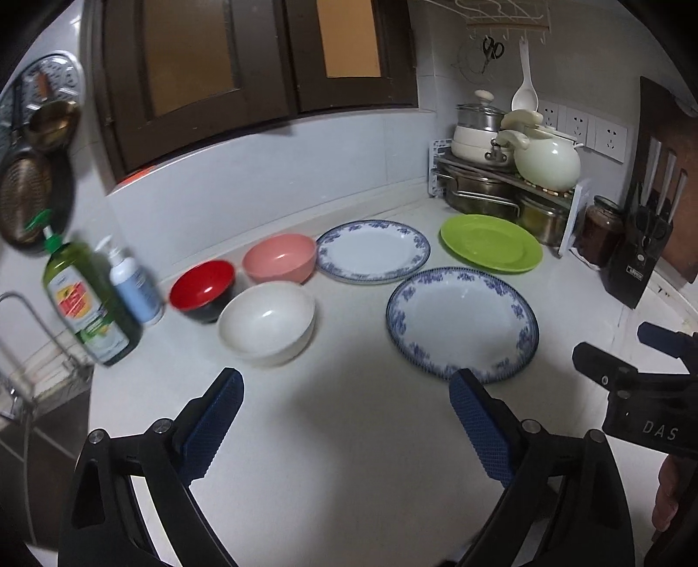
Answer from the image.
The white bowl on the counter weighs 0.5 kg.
Is it the case that pixel (470, 113) is closer to the camera than pixel (319, 418)? Yes or no?
Answer:
no
Is the red bowl at pixel (203, 290) more distant from the camera than 10 inches? Yes or no?
Answer:
yes
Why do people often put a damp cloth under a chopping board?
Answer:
It stops the board from slipping while they cut.
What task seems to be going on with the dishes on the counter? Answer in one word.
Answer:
Tidying
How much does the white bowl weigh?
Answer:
The white bowl weighs 0.5 kg.
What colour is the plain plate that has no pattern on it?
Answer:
Lime green
What's the distance between pixel (394, 138) and pixel (319, 418)? Roughly is fine.
Answer:
23 inches
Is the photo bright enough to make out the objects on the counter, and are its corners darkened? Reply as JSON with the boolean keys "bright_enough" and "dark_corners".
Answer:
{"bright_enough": true, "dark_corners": true}
